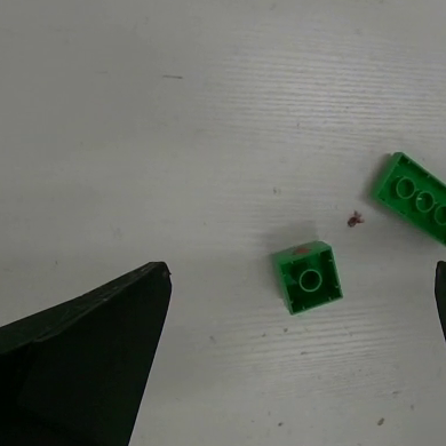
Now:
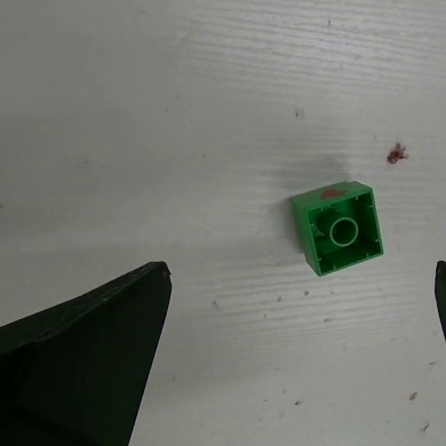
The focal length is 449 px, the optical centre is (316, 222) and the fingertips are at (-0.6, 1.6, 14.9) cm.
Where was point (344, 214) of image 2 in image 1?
[310, 266]
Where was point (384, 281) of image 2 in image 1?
[349, 321]
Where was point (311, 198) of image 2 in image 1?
[286, 254]
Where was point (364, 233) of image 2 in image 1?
[327, 281]
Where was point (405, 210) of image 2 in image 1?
[362, 263]
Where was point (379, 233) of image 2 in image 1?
[338, 281]
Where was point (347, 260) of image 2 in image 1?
[313, 302]
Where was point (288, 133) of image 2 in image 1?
[268, 206]
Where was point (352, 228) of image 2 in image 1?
[317, 277]
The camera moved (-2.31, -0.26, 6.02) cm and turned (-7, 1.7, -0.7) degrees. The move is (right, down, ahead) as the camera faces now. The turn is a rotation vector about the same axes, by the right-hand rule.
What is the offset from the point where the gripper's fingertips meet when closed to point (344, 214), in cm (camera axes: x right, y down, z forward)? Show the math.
Same point in image 1: (310, 266)
Lens distortion: small
Without the rotation = (310, 266) rotated by (7, -1.7, 0.7) degrees = (297, 211)
Disparity in x = 297 − 344 = -47 px
Pixels from centre = 297 − 316 = -19 px
Depth = (focal length × move right − pixels from centre × move ahead) ÷ disparity = (449 × (-2.31) − (-19) × 6.02) ÷ (-47) = (-1037.19 − (-114.38)) ÷ (-47) = -922.81 ÷ (-47) = 19.6 cm
Right of the camera = (x − centre x) × depth ÷ focal length = (344 − 316) × 19.6 ÷ 449 = 1.2 cm
Down from the camera = (y − centre y) × depth ÷ focal length = (214 − 222) × 19.6 ÷ 449 = -0.3 cm
Offset = (right, down, depth) − fingertips = (1.2, -0.3, 19.6) − (-0.6, 1.6, 14.9) = (1.8, -1.9, 4.7) cm
Is that point where the fingertips would close? no
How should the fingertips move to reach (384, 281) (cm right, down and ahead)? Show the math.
Same point in image 1: (349, 321)
Lens distortion: small
Without the rotation = (349, 321) rotated by (7, -1.7, 0.7) degrees = (334, 265)
Disparity in x = 334 − 384 = -50 px
Pixels from centre = 334 − 316 = 18 px
Depth = (focal length × move right − pixels from centre × move ahead) ÷ disparity = (449 × (-2.31) − 18 × 6.02) ÷ (-50) = (-1037.19 − 108.36) ÷ (-50) = -1145.55 ÷ (-50) = 22.9 cm
Right of the camera = (x − centre x) × depth ÷ focal length = (384 − 316) × 22.9 ÷ 449 = 3.5 cm
Down from the camera = (y − centre y) × depth ÷ focal length = (281 − 222) × 22.9 ÷ 449 = 3.0 cm
Offset = (right, down, depth) − fingertips = (3.5, 3.0, 22.9) − (-0.6, 1.6, 14.9) = (4.1, 1.4, 8.0) cm
Is that point where the fingertips would close? no
